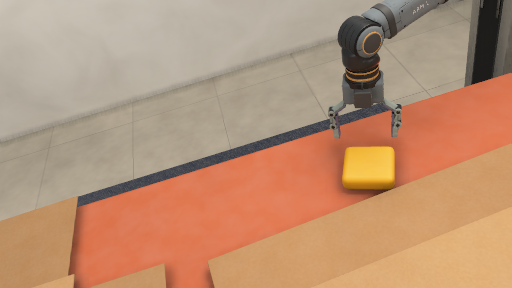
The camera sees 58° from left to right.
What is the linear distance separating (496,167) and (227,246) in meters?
0.530

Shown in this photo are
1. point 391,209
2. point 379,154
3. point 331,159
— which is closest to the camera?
point 391,209

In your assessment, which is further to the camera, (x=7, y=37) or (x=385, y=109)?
(x=7, y=37)

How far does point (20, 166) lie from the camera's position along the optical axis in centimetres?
254.2

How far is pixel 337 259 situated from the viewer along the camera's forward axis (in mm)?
789

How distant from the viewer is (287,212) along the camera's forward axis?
91.0 cm

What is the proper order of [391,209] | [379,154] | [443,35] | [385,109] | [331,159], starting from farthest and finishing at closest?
1. [443,35]
2. [385,109]
3. [331,159]
4. [379,154]
5. [391,209]

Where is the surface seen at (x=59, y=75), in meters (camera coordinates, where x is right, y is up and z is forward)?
(-1.102, 0.384, 2.582)

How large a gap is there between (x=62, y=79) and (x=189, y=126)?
0.793 meters

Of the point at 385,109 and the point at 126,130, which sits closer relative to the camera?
the point at 385,109

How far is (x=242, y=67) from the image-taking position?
2.793m

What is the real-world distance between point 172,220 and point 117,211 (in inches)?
5.63

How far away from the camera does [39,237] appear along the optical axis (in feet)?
3.243

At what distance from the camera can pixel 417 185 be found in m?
0.874

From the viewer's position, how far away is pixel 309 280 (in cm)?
77.0

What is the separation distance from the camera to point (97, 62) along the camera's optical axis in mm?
2581

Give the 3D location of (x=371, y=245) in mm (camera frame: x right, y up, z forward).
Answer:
(200, -176, 796)

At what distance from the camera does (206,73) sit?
9.080ft

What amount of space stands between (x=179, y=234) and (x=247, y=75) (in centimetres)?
189.2

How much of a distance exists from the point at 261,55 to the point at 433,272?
2.178m

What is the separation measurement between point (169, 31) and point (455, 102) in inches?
73.09

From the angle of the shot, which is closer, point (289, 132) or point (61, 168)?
point (289, 132)

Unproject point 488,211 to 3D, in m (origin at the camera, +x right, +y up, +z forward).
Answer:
(0.404, -0.117, 0.801)
